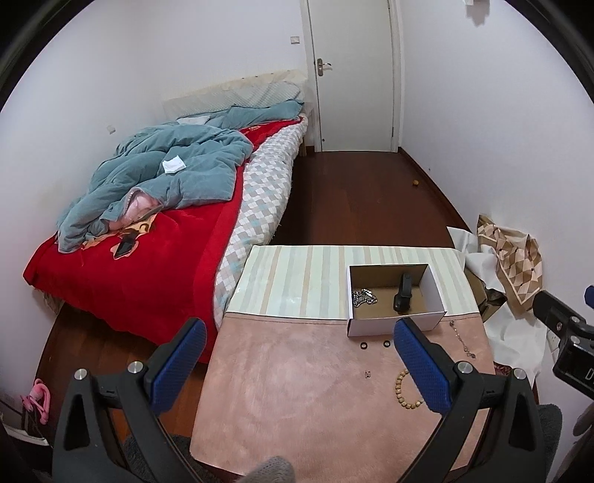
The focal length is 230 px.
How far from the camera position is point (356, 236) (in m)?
1.278

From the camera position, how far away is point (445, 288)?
44.9 cm

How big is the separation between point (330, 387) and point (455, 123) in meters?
1.606

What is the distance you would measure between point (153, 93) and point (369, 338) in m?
3.007

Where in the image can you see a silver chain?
(364, 297)

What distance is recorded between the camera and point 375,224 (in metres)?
1.341

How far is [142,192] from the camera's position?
67.9 cm

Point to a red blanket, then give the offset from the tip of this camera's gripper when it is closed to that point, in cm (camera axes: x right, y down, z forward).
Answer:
(123, 275), offset (-50.6, 3.2, 38.0)

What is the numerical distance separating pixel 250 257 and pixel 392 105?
228.0 centimetres

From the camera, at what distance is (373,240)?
1.242 metres

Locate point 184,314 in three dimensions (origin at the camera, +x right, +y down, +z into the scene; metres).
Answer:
(-0.280, 0.154, 0.495)

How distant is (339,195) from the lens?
5.286ft

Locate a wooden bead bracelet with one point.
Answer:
(403, 388)

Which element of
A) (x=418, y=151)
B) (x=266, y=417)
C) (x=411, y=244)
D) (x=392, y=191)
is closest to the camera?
(x=266, y=417)

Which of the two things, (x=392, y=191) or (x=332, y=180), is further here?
(x=332, y=180)

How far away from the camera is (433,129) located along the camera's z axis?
53.55 inches

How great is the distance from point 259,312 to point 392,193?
4.913 feet

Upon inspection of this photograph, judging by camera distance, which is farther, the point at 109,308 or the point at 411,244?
the point at 411,244

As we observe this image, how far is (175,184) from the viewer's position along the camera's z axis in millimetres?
716

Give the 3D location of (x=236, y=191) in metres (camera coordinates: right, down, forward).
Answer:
(-0.215, -0.209, 0.750)

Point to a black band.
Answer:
[403, 294]

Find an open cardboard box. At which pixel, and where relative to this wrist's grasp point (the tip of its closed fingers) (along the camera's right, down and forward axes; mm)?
(386, 329), offset (160, 106, 246)
